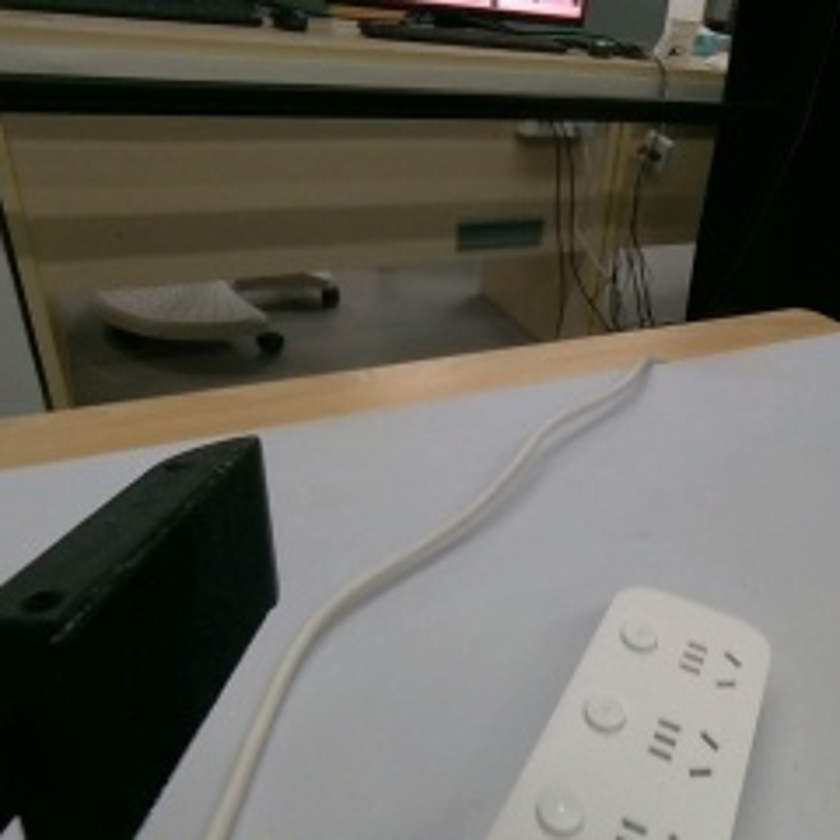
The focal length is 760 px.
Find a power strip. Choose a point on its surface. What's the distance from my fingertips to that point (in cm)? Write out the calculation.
Where the fingertips would meet: at (597, 470), depth ≈ 11.4 cm
Power strip: at (638, 764), depth ≈ 25.3 cm
Ahead = object depth − fingertip depth = 25.3 − 11.4 = 13.9 cm
Right of the fingertips ≈ 2.6 cm
Down from the fingertips ≈ 10.8 cm
Total distance = √(ahead² + right² + down²) = √(13.9² + 2.6² + 10.8²) = 17.8 cm
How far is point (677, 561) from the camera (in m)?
0.395
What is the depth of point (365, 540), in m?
0.382
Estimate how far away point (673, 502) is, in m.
0.440
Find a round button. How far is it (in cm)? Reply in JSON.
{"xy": [600, 708], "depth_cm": 26.9}
